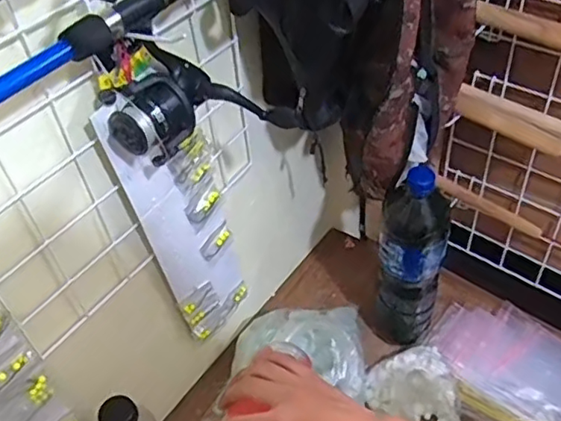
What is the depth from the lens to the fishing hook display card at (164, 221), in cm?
64.0
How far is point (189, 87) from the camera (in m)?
0.46
